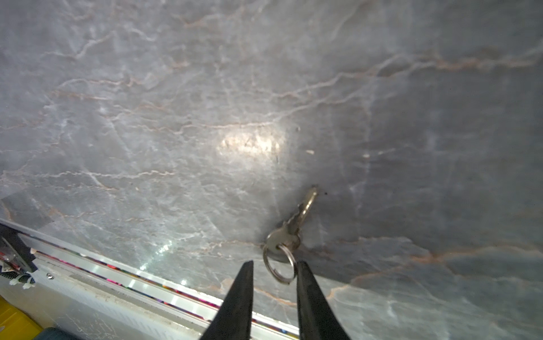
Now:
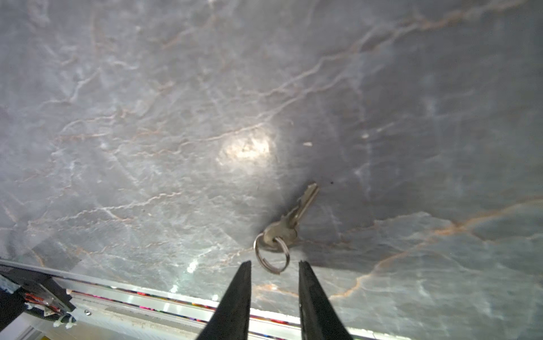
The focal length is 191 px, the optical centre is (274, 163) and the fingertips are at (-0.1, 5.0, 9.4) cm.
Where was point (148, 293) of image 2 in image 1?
[118, 267]
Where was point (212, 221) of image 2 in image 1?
[200, 207]
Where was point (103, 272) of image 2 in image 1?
[74, 237]
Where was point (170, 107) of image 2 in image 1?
[180, 87]
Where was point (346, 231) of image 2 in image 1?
[330, 241]
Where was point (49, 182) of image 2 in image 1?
[35, 134]
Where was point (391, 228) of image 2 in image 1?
[373, 247]
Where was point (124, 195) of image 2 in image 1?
[114, 164]
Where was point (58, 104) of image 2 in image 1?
[62, 58]
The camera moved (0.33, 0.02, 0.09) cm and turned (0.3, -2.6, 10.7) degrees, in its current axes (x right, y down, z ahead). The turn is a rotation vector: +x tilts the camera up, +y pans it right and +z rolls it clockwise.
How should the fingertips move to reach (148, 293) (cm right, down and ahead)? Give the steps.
Match in image 1: (118, 267)
Lens distortion: small
Without the rotation = (118, 267) rotated by (-0.3, 2.6, -10.7) degrees = (153, 290)
Parallax in x = 153 - 148 = 5 px, too small to triangulate
Depth: about 19.7 cm
Right of the camera: about -13.1 cm
Down from the camera: about 12.6 cm
From the fingertips = (right, down, depth) - fingertips = (-13.1, 12.6, 19.7) - (-0.1, 5.0, 9.4) = (-13.0, 7.6, 10.3) cm
Between the fingers? no
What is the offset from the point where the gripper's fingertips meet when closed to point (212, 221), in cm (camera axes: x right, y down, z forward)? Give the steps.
Match in image 1: (200, 207)
Lens distortion: small
Without the rotation = (200, 207) rotated by (-0.3, 2.6, -10.7) degrees = (219, 219)
Parallax in x = 219 - 212 = 7 px, too small to triangulate
Depth: about 10.4 cm
Right of the camera: about -3.4 cm
Down from the camera: about 2.9 cm
From the fingertips = (right, down, depth) - fingertips = (-3.4, 2.9, 10.4) - (-0.1, 5.0, 9.4) = (-3.3, -2.1, 1.0) cm
Between the fingers? no
